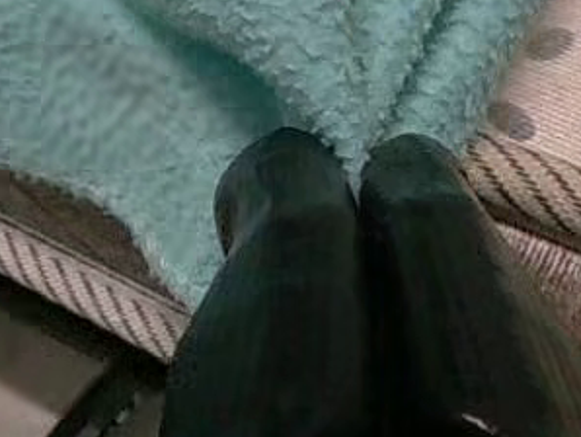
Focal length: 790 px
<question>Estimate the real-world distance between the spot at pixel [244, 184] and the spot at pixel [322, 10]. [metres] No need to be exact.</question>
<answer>0.02 metres or so.</answer>
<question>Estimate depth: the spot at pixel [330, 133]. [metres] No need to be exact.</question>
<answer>The spot at pixel [330, 133] sits about 0.09 metres away.</answer>
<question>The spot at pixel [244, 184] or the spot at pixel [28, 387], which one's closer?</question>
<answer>The spot at pixel [244, 184] is nearer.</answer>
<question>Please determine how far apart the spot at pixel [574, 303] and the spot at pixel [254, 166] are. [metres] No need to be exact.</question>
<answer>0.05 metres</answer>
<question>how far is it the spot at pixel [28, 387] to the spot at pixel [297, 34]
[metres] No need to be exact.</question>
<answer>~0.50 metres</answer>
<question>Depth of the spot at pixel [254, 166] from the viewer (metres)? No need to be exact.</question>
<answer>I'd say 0.09 metres.</answer>
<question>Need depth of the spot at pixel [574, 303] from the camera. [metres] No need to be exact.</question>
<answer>Depth: 0.11 metres.</answer>
